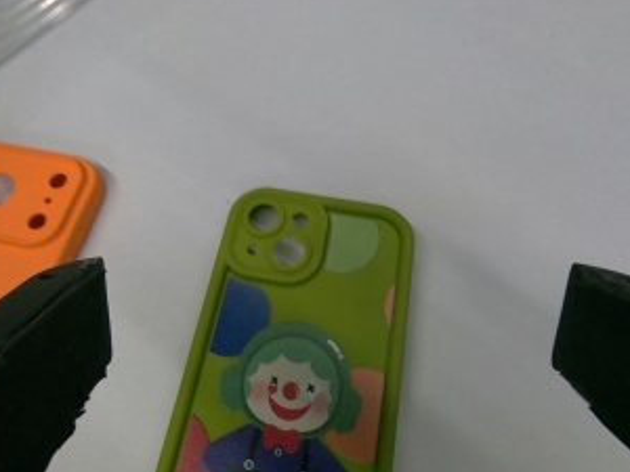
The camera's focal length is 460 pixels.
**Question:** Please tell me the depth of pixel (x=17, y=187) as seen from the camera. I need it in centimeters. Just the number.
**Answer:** 18.9

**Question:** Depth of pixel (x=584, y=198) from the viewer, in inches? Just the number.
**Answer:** 8.0

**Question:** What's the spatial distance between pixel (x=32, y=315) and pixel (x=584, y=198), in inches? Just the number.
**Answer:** 8.4

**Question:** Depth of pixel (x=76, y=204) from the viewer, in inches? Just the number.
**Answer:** 7.4

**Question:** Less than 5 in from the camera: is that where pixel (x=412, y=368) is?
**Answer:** Nope

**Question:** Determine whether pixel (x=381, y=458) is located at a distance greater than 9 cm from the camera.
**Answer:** Yep

